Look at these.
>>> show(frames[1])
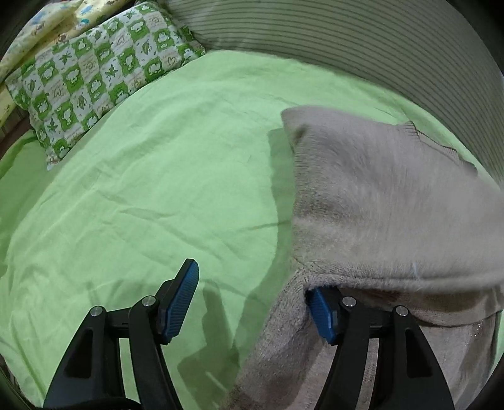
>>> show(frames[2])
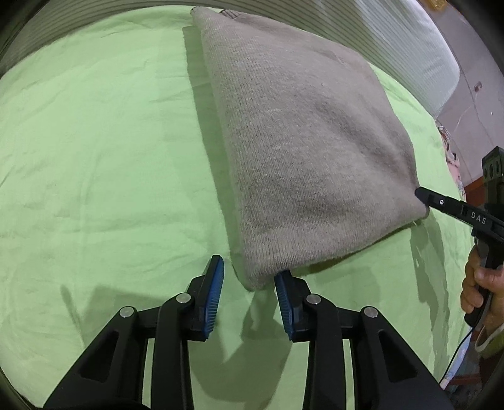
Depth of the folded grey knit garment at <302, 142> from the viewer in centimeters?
11.4cm or so.
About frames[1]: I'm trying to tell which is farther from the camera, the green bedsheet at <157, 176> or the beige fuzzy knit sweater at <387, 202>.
the green bedsheet
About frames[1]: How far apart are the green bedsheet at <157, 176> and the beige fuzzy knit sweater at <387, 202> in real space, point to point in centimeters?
Looks like 21.5cm.
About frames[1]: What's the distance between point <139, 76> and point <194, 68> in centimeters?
9.8cm or so.
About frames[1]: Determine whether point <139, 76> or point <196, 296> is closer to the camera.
The closer one is point <196, 296>.
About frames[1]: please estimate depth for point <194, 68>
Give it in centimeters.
25.0cm, roughly.
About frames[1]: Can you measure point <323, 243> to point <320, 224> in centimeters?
approx 1.5cm
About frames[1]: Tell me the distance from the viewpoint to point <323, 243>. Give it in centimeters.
Looks like 11.1cm.
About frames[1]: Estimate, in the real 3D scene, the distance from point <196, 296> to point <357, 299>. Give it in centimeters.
The distance is about 11.8cm.
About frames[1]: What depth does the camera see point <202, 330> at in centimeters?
12.8cm from the camera.
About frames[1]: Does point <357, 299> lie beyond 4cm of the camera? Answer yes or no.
Yes.
